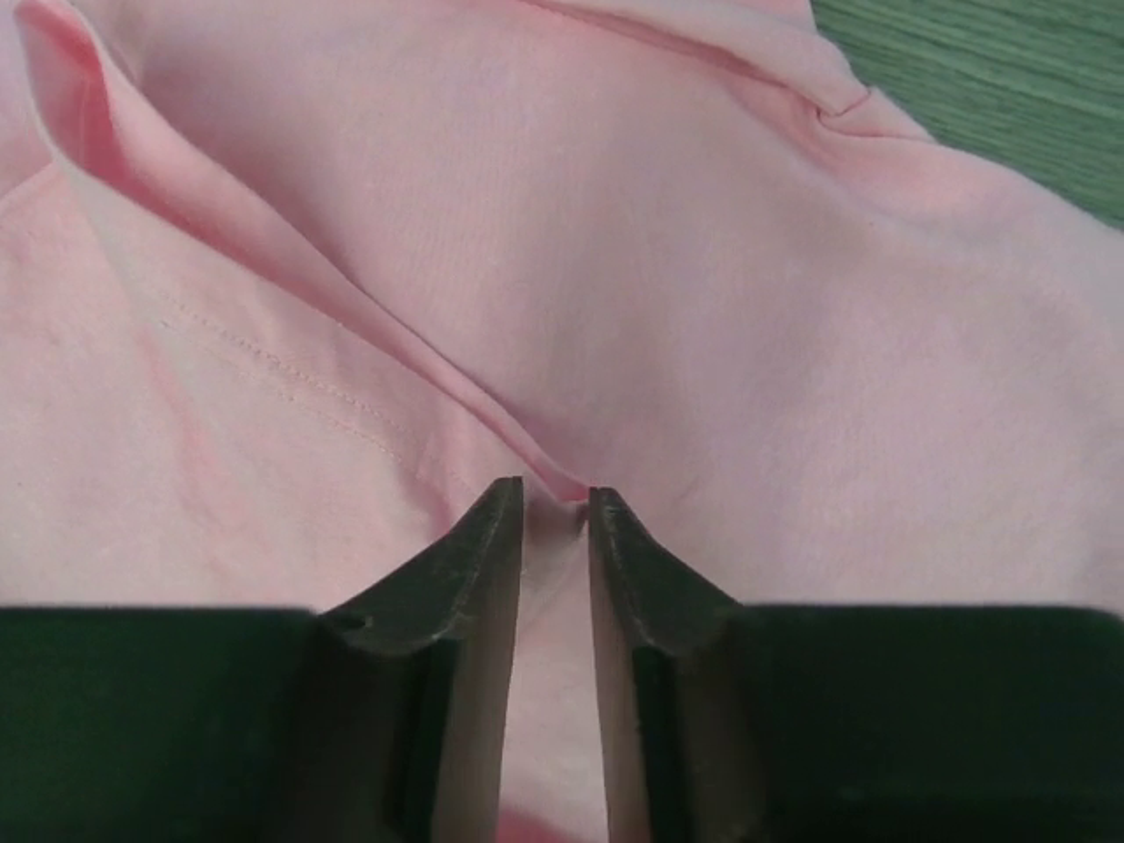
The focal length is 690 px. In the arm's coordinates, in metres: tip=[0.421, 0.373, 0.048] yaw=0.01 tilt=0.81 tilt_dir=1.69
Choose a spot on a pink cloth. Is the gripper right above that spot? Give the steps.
Pink cloth: pixel (348, 262)
Spot straight below the gripper: (561, 490)
Offset right in the picture ≈ -0.053 m
Offset up in the picture ≈ 0.055 m
Picture right, in the arm's axes = (cos(yaw), sin(yaw)) = (cos(0.01), sin(0.01)) = (1.000, 0.010)
Picture up, in the arm's axes = (-sin(yaw), cos(yaw)) = (-0.010, 1.000)
Move = offset right × picture right + offset up × picture up = -0.053 × (1.000, 0.010) + 0.055 × (-0.010, 1.000) = (-0.054, 0.054) m
Goal = tip + move = (0.421, 0.373) + (-0.054, 0.054) = (0.367, 0.427) m
Distance to move = √((-0.054)² + 0.054²) = 0.076 m
Lined up (within 0.02 m)? 0.076 ≥ 0.02, so no
